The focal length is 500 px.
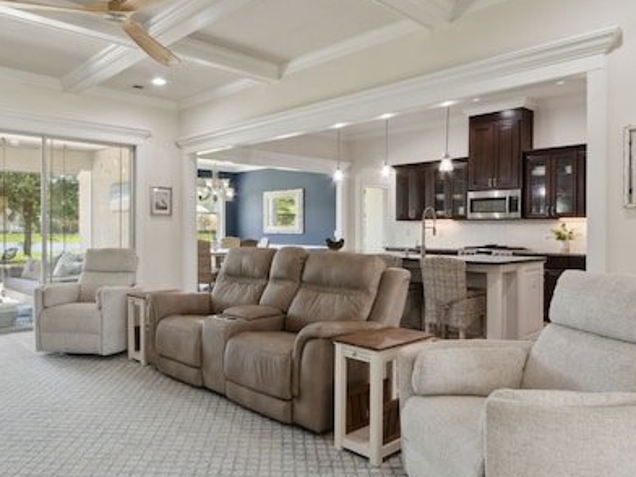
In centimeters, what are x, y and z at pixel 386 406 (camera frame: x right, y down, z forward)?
(37, 95, 293)

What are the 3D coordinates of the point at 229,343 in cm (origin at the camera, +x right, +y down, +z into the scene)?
(-60, 69, 328)

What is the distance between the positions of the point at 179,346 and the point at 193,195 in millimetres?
3507

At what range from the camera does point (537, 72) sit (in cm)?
370

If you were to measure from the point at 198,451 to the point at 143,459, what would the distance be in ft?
0.95

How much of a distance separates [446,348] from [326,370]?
2.36ft

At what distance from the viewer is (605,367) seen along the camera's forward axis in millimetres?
2145

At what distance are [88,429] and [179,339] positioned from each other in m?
0.97

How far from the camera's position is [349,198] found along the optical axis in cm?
944

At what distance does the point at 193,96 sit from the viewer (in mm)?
6372

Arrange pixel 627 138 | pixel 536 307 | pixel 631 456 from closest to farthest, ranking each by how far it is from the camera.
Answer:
pixel 631 456 < pixel 627 138 < pixel 536 307

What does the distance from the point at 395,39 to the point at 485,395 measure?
321 cm

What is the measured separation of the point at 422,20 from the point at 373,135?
484 centimetres

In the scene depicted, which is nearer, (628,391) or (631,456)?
(631,456)

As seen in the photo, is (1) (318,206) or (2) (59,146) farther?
(1) (318,206)

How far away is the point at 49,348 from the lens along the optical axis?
4.40 metres

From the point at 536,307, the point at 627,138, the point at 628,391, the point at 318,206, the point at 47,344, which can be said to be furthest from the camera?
the point at 318,206

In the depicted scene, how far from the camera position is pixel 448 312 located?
4397 millimetres

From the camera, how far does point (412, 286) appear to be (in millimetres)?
4959

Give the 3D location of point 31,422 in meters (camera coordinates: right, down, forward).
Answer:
(-1.76, 1.13, 2.88)

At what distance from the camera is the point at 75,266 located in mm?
5814

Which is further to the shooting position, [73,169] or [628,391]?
[73,169]

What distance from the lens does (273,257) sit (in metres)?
4.10
